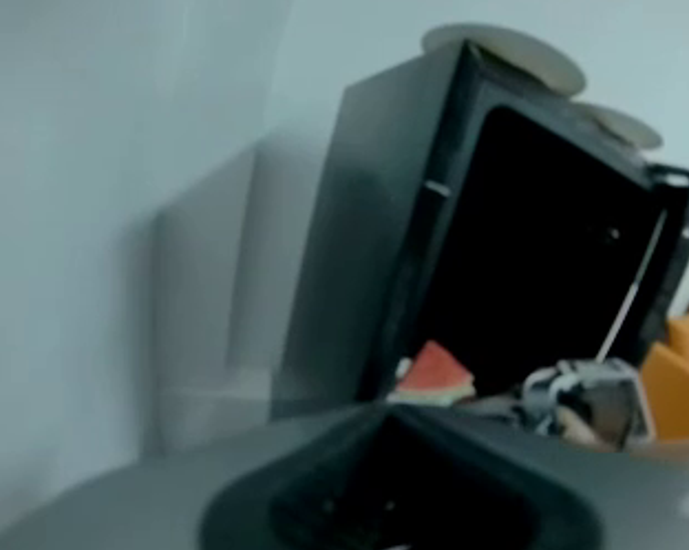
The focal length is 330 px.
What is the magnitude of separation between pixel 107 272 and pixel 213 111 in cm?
29.8

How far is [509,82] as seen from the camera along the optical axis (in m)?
0.203

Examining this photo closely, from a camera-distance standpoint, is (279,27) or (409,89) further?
(279,27)

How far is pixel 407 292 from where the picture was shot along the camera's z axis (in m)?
0.252

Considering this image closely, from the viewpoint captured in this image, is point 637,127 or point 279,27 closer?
point 637,127

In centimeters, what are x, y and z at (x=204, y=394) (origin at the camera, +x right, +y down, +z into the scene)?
(-30.9, 26.3, 70.1)

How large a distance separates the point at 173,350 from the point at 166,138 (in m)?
0.408

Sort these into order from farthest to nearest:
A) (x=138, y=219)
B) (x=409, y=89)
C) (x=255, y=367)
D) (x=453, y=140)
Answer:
(x=255, y=367) → (x=138, y=219) → (x=409, y=89) → (x=453, y=140)

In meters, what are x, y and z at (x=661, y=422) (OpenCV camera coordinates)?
(1.356, 0.699, 1.029)

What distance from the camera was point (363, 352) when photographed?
0.294 m

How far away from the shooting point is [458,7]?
1.644ft

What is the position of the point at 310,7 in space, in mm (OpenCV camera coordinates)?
(-69, -447, 460)

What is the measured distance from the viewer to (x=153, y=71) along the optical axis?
0.366 meters

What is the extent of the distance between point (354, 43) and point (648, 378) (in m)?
1.730

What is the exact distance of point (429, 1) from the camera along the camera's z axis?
48.8 centimetres

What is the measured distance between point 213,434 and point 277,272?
437mm

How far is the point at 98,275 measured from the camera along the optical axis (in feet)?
1.171

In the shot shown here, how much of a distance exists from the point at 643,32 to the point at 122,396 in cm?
149.8

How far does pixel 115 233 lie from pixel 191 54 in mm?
301

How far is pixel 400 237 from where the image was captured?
247 millimetres

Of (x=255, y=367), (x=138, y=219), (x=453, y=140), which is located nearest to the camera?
(x=453, y=140)

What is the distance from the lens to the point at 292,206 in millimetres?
606

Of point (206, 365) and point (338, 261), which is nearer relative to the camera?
point (338, 261)
